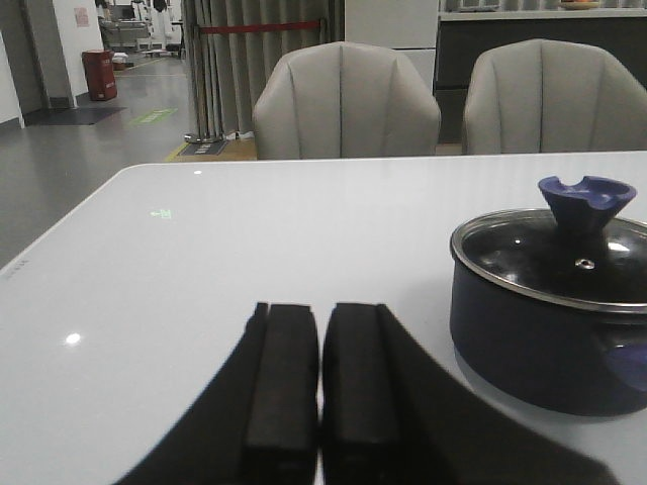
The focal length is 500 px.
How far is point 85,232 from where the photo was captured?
2.043ft

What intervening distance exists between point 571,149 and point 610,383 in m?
1.09

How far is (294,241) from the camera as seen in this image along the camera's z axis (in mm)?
597

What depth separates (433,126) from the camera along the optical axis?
1.19 meters

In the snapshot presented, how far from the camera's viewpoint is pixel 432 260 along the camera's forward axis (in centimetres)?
54.3

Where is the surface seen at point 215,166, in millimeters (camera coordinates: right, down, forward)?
(-191, -99, 882)

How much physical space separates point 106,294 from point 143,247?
0.338 ft

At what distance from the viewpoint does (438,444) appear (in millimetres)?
68

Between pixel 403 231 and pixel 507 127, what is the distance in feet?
2.55

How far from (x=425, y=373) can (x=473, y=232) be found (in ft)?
1.07

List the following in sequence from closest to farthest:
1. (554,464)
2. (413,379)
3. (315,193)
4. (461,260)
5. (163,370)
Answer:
(554,464) → (413,379) → (461,260) → (163,370) → (315,193)

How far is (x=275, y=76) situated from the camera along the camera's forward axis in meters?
1.22

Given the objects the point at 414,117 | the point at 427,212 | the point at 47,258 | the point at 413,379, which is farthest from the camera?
the point at 414,117

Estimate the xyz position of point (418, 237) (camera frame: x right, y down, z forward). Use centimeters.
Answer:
(11.3, 1.9, 59.9)

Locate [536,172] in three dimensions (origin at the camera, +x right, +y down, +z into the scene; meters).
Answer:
(0.343, -0.081, 0.812)

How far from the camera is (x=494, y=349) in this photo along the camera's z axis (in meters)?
0.35

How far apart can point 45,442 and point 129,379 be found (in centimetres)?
6.8

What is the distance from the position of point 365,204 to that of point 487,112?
645 millimetres

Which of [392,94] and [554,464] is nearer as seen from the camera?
[554,464]

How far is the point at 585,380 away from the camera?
0.32 meters

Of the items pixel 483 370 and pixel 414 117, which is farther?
pixel 414 117

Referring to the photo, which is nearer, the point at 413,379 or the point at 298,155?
the point at 413,379

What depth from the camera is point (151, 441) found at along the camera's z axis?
0.33 m
